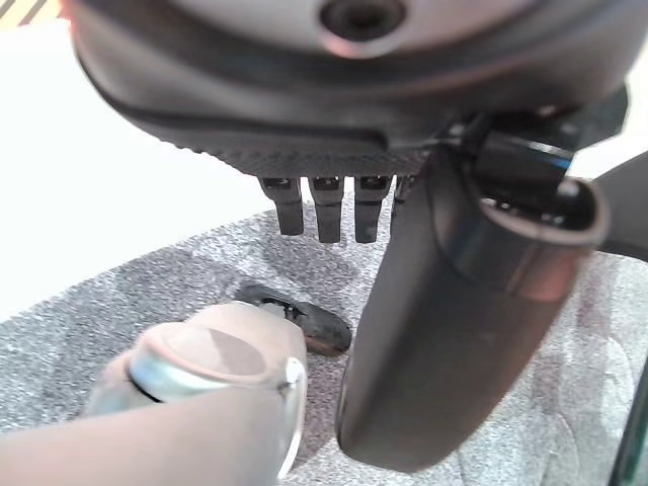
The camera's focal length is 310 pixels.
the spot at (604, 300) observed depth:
23.4 inches
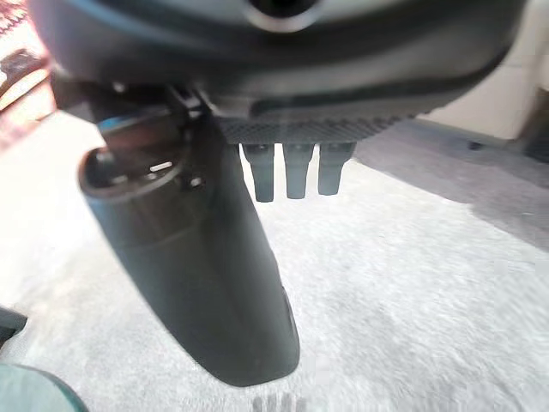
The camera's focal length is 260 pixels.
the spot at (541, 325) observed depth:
14.3 inches
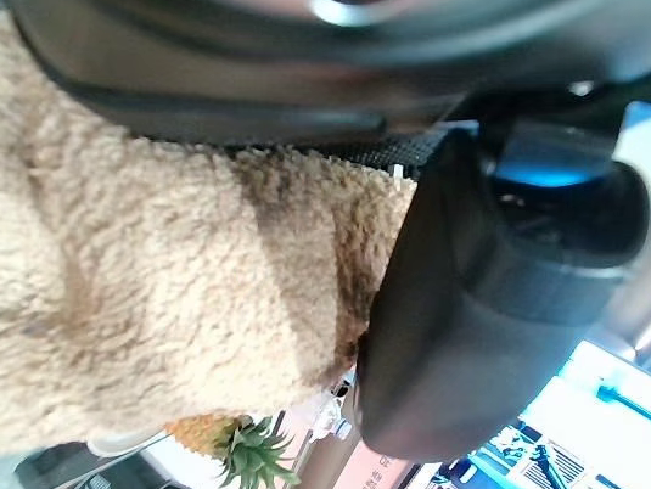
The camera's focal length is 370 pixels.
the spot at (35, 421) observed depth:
2.9 inches
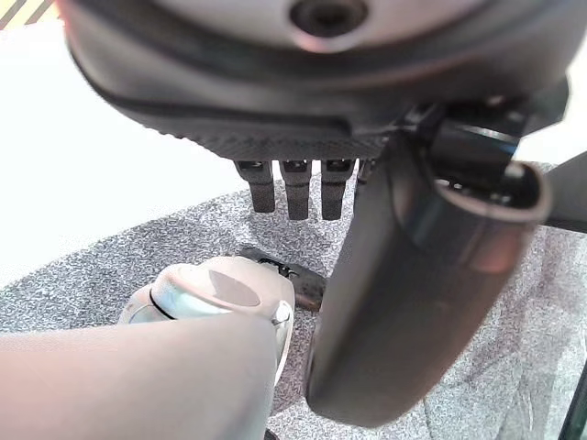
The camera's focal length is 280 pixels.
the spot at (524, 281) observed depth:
22.7 inches
